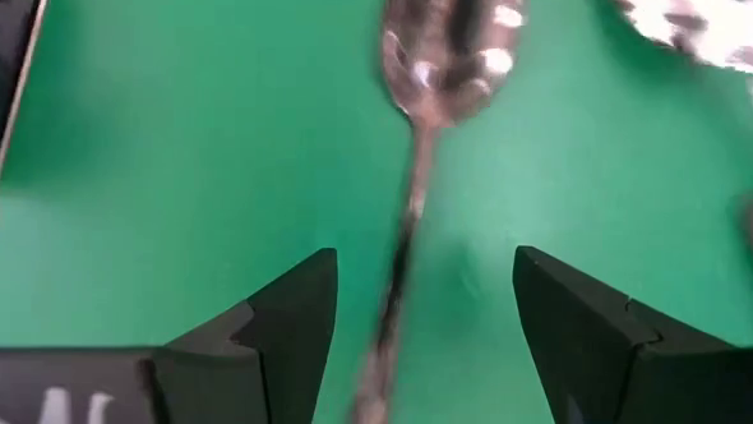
Question: Please state the horizontal and vertical adjustment that aligns the gripper's axis with the spoon handle seen at (370, 405). Reply in plain English.
Answer: The offset is 14 millimetres left and 55 millimetres down.

Question: How much further along its pointing direction must the tool tip go to reach the level of the spoon handle seen at (370, 405)? Reply in plain English.
Answer: I'd say 6 millimetres.

